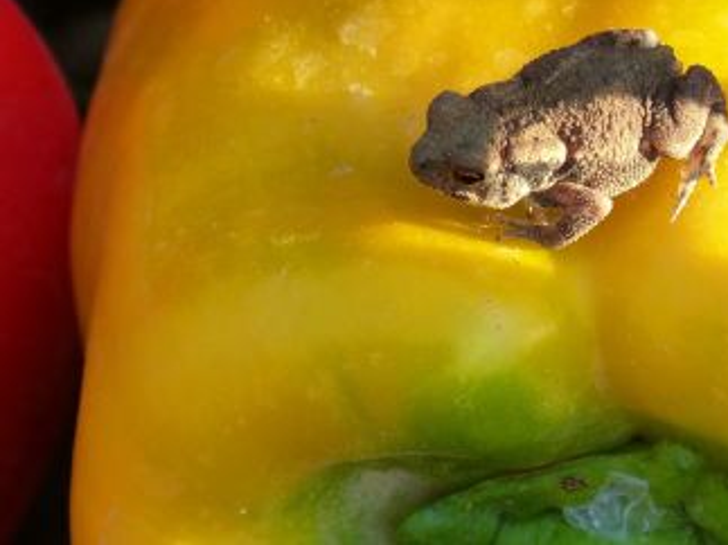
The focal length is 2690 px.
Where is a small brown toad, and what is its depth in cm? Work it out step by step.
Position in the image: (575, 133)
Edges: (411, 170), (722, 97)
Size in pixels = sqrt((722 - 411)^2 + (170 - 97)^2) = 319 px
True size ≈ 2.5 cm
Distance = focal length * true size / size in pixels = 2690 * 2.5 / 319 = 21.1 cm
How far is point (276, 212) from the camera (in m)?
0.213
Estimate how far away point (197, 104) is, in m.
0.222
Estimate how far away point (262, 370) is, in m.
0.207
